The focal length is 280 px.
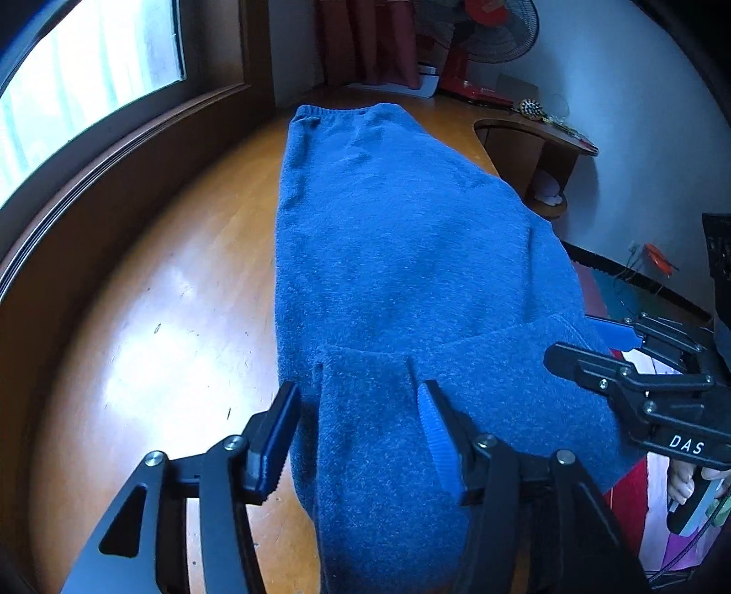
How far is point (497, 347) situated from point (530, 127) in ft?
2.83

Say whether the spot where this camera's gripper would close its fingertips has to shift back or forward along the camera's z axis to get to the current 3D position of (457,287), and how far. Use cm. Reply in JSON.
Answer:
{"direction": "forward", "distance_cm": 4.5}

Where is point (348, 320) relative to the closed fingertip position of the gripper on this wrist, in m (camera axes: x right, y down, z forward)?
(-0.006, -0.031, 0.033)

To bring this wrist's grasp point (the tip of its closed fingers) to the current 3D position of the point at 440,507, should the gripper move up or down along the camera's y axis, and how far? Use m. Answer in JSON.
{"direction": "down", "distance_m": 0.050}

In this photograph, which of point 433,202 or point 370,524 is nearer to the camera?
point 370,524

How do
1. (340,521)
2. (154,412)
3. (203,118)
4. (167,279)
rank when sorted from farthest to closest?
(203,118) → (167,279) → (154,412) → (340,521)

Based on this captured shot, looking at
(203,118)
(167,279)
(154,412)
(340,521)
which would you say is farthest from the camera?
(203,118)

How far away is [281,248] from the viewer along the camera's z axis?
0.635 ft

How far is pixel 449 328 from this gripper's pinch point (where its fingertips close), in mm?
66

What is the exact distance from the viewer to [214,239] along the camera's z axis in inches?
8.91

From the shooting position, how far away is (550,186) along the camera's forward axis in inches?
34.98

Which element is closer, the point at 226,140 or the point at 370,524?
the point at 370,524

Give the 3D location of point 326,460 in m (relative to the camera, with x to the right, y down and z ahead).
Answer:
(-0.014, 0.063, 0.110)

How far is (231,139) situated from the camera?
0.35 meters

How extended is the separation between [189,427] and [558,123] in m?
1.35

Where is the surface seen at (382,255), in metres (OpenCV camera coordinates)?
(0.016, -0.040, 0.189)

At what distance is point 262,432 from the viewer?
0.08m

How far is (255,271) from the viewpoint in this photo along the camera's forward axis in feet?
0.67

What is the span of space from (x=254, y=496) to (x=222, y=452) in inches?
0.66

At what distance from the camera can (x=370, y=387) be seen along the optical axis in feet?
0.44

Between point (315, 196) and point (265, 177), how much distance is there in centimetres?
10.1

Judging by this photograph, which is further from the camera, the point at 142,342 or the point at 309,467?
the point at 142,342

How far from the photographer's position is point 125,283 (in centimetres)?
19.5

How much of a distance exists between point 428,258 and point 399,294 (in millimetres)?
38

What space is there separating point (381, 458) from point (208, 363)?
4.79 inches

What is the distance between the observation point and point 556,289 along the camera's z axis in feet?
0.56

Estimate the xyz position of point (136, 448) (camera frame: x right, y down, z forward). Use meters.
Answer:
(-0.142, 0.086, 0.122)
